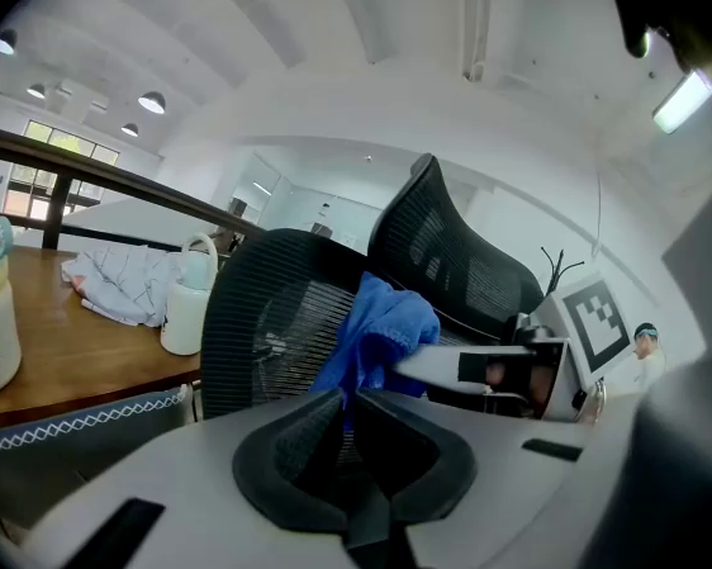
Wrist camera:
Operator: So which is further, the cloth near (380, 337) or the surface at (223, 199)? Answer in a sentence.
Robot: Of the cloth near (380, 337) and the surface at (223, 199), the one with the larger depth is the surface at (223, 199).
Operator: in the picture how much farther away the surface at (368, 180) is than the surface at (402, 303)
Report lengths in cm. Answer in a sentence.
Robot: With the surface at (402, 303) set to zero depth, the surface at (368, 180) sits at 311 centimetres.
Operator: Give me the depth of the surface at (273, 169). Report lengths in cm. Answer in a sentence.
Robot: The camera sees the surface at (273, 169) at a depth of 343 centimetres.
